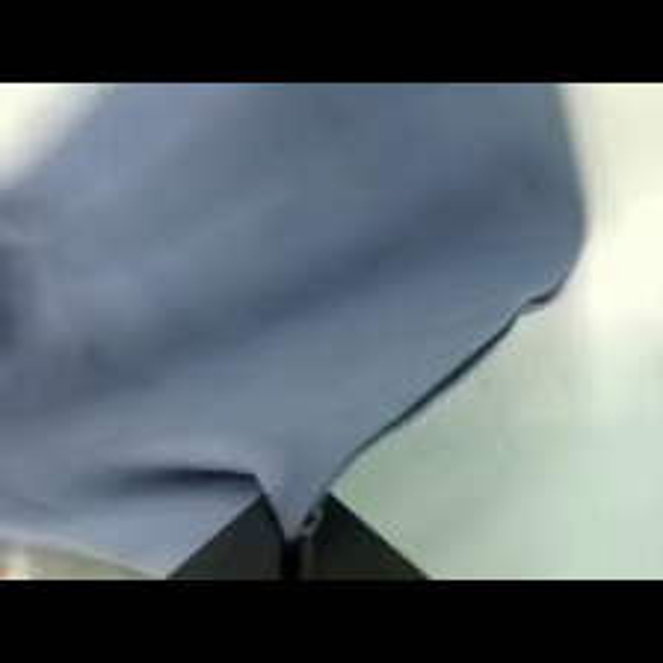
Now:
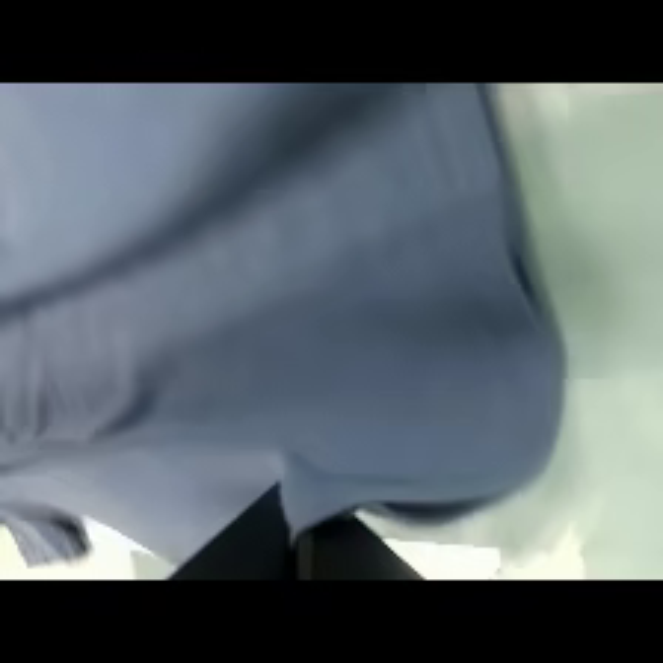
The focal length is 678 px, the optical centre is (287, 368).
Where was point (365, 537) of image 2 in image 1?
on the gripper
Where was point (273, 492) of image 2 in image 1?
on the gripper
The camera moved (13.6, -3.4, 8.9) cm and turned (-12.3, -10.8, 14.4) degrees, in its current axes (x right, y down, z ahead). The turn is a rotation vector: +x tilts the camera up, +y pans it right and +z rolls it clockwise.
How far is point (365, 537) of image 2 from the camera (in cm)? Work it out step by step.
Same point in image 1: it moves with the camera, so can't triangulate
Depth by eye ~ 15.1 cm
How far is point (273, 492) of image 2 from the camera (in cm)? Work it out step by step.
Same point in image 1: it moves with the camera, so can't triangulate
Depth by eye ~ 18.4 cm
